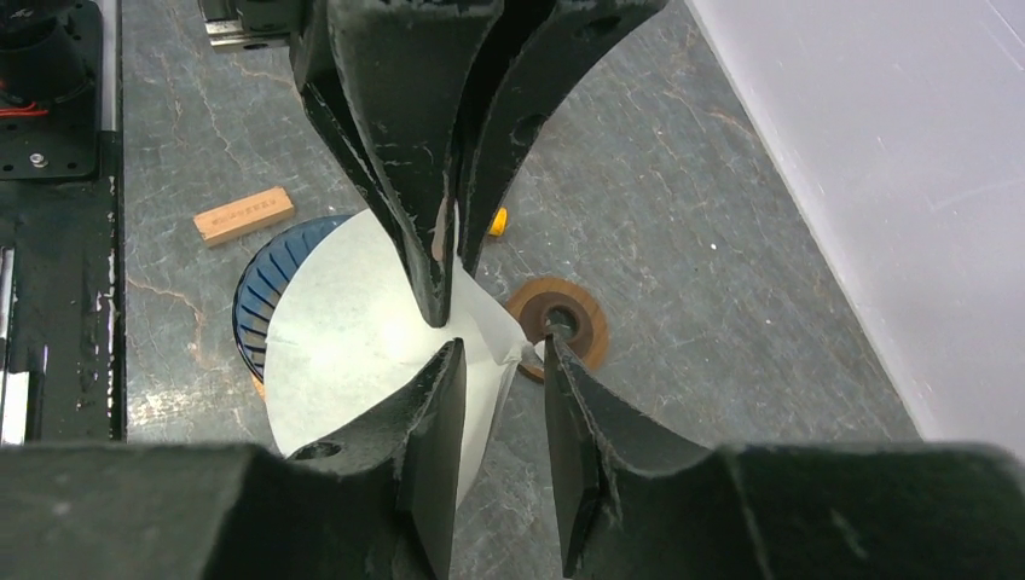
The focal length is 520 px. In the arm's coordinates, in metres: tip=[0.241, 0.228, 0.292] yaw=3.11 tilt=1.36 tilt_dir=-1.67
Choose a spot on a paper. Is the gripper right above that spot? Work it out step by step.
Paper: at (353, 341)
Going straight down, the gripper lands at: (489, 369)
Offset right in the picture ≈ -0.044 m
Offset up in the picture ≈ 0.017 m
Picture right, in the arm's axes = (cos(yaw), sin(yaw)) = (cos(3.11), sin(3.11)) = (-1.000, 0.032)
Picture up, in the arm's axes = (-sin(yaw), cos(yaw)) = (-0.032, -1.000)
Move = offset right × picture right + offset up × picture up = -0.044 × (-1.000, 0.032) + 0.017 × (-0.032, -1.000) = (0.043, -0.018) m
Target = tip + move = (0.241, 0.228) + (0.043, -0.018) = (0.284, 0.210) m
Length of the move = √(0.043² + (-0.018)²) = 0.047 m
Lined up (within 0.02 m)? 0.047 ≥ 0.02, so no
